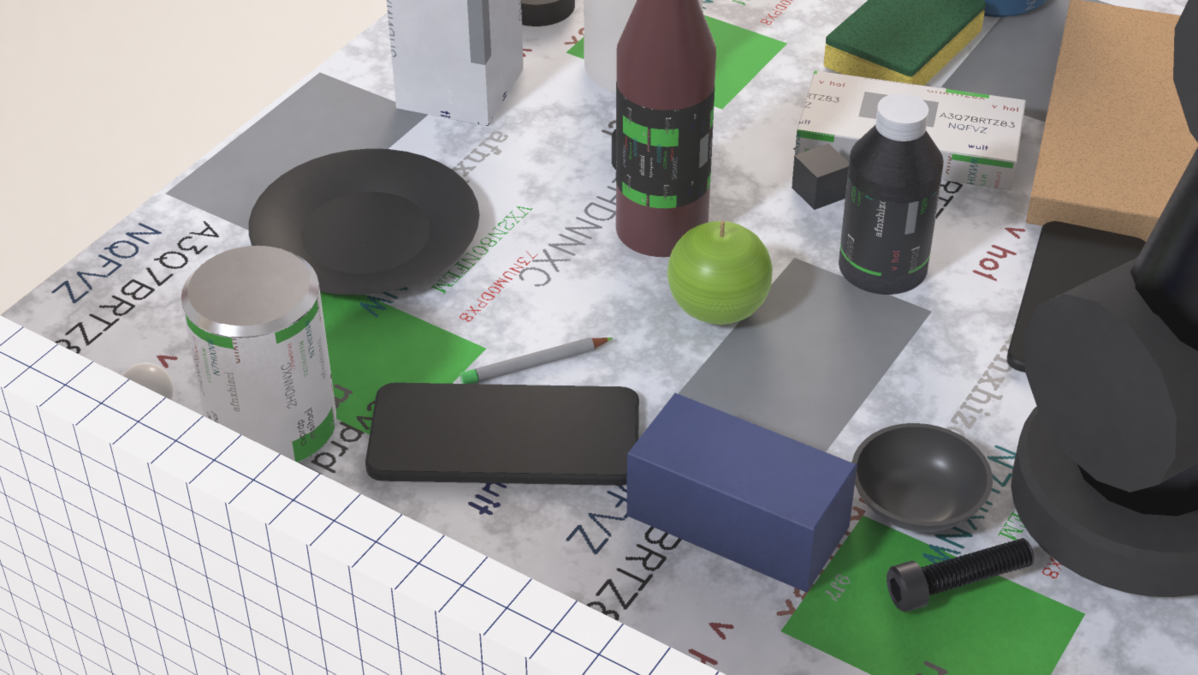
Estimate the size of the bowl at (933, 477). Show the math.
True span ≈ 7.4 cm
Opposite edges: (856, 477), (992, 477)
Apparent span = 992 − 856 = 136 px
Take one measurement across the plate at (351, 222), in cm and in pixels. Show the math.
True span ≈ 14.7 cm
Opposite edges: (248, 232), (478, 211)
Apparent span = √((478 − 248)² + (232 − 211)²) = 231 px
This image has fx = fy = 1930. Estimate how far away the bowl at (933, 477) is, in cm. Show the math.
Depth = focal length × true span ÷ apparent span = 1930 × 7.4 ÷ 136 = 105.0 cm
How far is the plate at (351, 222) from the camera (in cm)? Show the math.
Depth = focal length × true span ÷ apparent span = 1930 × 14.7 ÷ 231 = 122.8 cm
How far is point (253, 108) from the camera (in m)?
2.88
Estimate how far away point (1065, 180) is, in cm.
124.9
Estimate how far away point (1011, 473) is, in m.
1.09
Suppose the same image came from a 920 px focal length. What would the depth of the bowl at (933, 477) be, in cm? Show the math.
Depth = focal length × true span ÷ apparent span = 920 × 7.4 ÷ 136 = 50.1 cm
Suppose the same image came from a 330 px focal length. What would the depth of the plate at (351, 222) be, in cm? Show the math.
Depth = focal length × true span ÷ apparent span = 330 × 14.7 ÷ 231 = 21.0 cm
